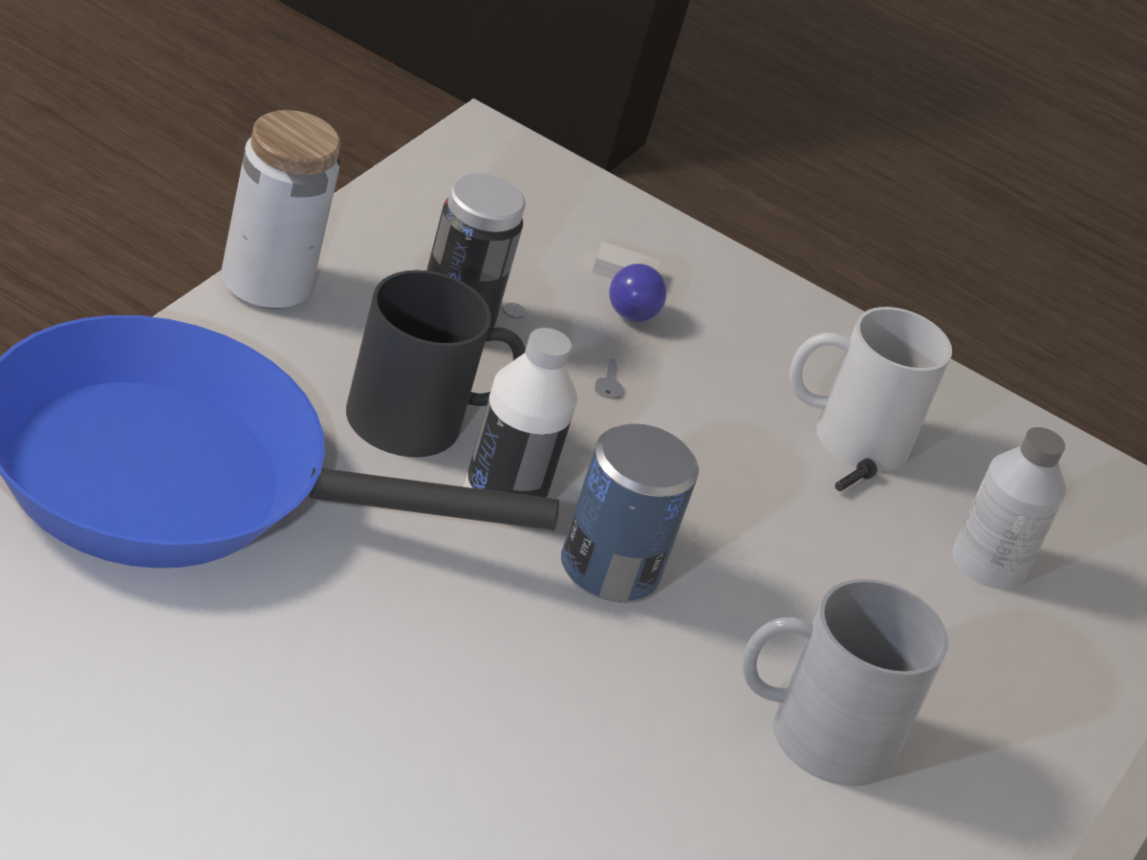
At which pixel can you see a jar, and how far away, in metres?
(479, 235), 1.969 metres

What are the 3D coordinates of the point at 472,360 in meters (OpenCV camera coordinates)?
(-0.073, -0.050, 1.880)

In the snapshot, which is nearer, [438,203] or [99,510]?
[99,510]

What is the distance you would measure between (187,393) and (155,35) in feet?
5.215

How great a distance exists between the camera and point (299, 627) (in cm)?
175.3

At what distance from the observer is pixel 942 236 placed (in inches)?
137.12

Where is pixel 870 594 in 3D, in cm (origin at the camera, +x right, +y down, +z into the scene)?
(20.1, 11.2, 176.9)

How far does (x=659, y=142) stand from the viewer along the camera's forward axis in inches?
137.41

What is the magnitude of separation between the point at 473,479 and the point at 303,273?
234 mm

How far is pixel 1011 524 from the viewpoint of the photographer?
1.923m

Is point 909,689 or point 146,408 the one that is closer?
point 909,689

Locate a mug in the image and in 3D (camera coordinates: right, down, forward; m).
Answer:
(876, 385), at (0.231, -0.034, 1.986)

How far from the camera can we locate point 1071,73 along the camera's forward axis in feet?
12.852

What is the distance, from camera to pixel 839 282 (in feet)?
10.959

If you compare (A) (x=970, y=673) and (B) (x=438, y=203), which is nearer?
(A) (x=970, y=673)

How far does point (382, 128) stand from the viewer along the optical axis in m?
3.357

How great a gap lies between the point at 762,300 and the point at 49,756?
801 millimetres

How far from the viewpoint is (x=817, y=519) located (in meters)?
1.974

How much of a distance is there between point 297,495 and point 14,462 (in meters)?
0.197
